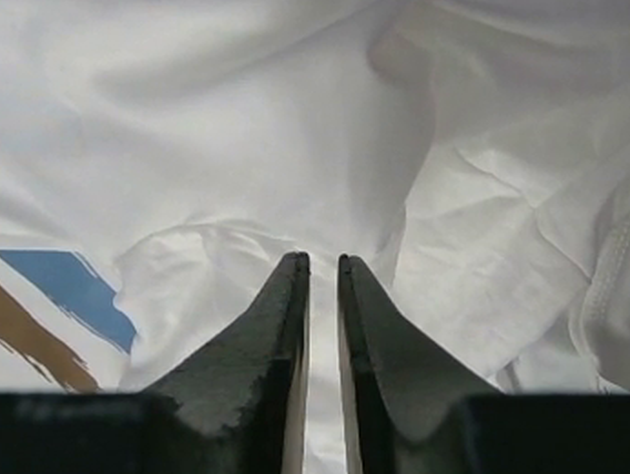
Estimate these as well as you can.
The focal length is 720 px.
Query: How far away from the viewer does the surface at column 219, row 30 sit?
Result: roughly 17.0 cm
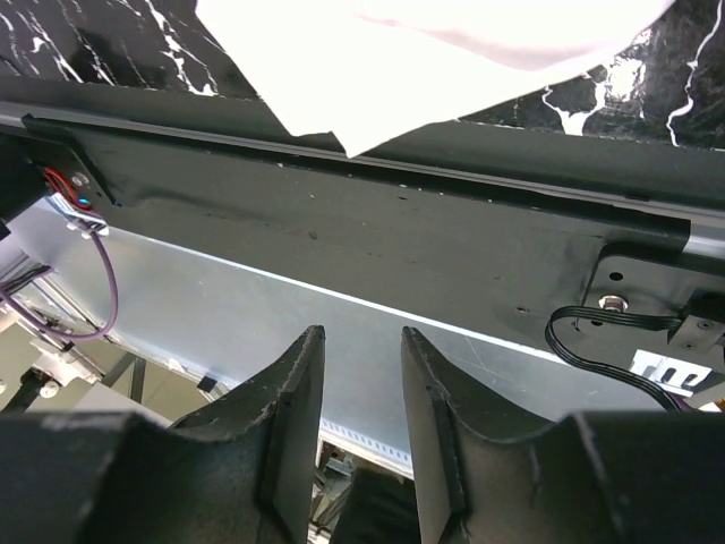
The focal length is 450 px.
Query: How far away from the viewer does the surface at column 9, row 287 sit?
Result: roughly 70.4 cm
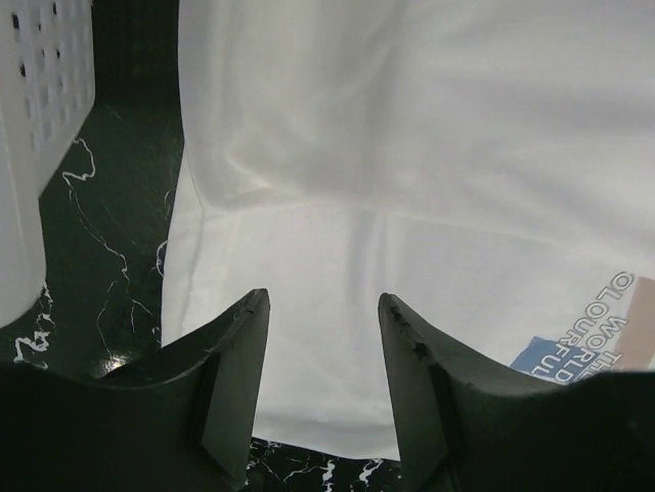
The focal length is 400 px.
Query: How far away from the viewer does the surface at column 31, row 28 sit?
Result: roughly 11.1 cm
